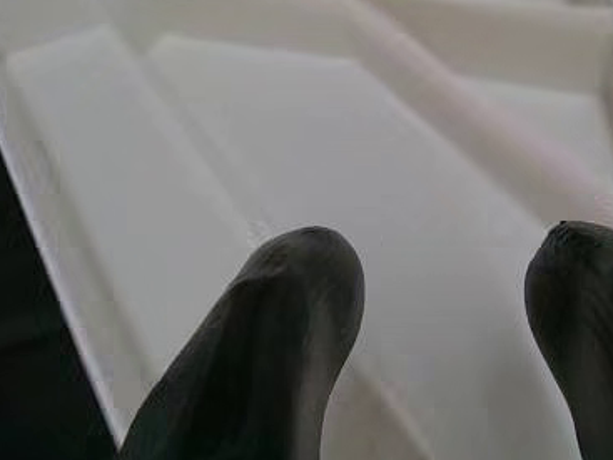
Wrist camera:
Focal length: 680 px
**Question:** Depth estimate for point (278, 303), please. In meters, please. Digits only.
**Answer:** 0.075

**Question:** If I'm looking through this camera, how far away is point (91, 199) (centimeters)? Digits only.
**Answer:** 18.5

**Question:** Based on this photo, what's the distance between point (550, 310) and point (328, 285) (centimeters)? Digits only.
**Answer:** 3.0

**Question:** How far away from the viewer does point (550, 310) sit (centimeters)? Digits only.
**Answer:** 8.8

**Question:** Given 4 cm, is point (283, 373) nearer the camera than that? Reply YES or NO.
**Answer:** NO.

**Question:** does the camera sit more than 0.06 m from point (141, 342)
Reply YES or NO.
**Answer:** YES.

